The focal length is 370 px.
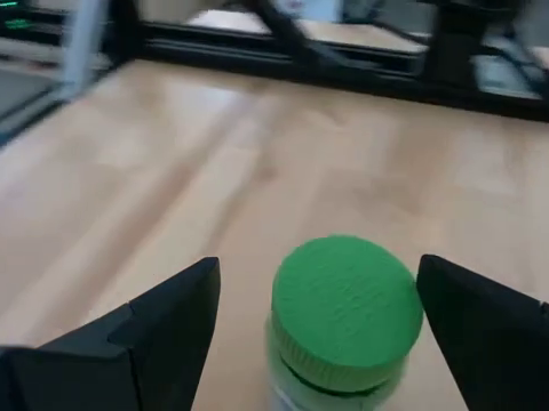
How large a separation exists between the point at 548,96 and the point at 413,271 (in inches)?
9.47

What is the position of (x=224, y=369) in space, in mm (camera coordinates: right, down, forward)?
(-25, 84, 188)

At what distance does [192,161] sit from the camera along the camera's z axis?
31.1 centimetres

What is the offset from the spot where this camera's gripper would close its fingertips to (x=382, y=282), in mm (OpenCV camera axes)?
(20, 4, 2)

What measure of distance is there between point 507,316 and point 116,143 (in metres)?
0.33

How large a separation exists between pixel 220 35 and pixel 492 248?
37.8 centimetres

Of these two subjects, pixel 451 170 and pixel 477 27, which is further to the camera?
pixel 477 27

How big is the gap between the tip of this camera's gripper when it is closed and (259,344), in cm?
10.5

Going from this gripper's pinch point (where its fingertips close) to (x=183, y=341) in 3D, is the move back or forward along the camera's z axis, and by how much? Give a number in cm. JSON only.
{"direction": "back", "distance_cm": 3.0}

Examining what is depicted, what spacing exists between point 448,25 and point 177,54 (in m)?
0.29

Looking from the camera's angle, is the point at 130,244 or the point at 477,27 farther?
the point at 477,27

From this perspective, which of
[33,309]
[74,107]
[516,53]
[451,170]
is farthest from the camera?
[74,107]

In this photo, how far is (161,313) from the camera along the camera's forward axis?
7.0 centimetres

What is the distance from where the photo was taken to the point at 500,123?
0.34 meters

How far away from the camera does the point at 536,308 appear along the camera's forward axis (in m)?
0.07

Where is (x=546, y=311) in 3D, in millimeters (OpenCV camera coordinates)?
(52, 20, 69)

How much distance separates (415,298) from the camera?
0.11 metres

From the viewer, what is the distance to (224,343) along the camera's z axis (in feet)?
0.65

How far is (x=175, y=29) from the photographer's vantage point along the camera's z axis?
463mm

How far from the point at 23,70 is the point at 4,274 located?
2.74 metres

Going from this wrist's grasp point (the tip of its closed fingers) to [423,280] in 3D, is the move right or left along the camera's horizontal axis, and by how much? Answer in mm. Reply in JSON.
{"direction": "right", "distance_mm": 29}

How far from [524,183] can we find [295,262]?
0.25 metres

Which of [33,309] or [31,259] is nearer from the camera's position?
[33,309]

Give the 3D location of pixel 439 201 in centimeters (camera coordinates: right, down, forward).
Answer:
(12.1, -0.3, 26.9)

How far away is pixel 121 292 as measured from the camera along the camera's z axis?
0.22 metres

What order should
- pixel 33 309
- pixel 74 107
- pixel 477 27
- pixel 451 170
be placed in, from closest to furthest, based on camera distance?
pixel 33 309
pixel 451 170
pixel 477 27
pixel 74 107

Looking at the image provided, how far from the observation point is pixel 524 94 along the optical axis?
334 millimetres
